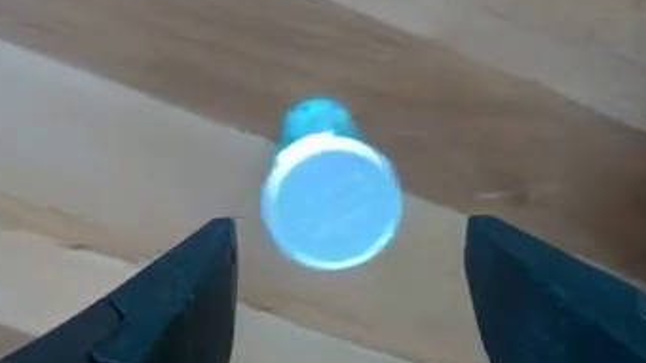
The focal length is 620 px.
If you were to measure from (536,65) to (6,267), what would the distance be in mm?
173

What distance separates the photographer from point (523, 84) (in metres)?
0.183

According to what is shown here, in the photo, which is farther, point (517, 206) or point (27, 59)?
point (517, 206)

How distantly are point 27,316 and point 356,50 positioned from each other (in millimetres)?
134

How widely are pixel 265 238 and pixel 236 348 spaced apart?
0.133 ft

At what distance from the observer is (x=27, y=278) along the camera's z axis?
193 millimetres

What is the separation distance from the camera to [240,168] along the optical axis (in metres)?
0.186

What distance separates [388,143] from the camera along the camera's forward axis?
18.7cm

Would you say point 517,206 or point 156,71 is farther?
point 517,206

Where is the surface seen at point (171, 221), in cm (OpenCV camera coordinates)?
(-4.7, 1.2, 19.0)

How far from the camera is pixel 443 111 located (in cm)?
18.4

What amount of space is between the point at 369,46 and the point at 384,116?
2.1 centimetres

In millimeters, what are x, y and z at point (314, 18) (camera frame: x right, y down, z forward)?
(-3, -47, 173)

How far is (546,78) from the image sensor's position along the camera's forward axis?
183 mm

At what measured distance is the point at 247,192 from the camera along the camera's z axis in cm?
18.9

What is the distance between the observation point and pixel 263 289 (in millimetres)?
200
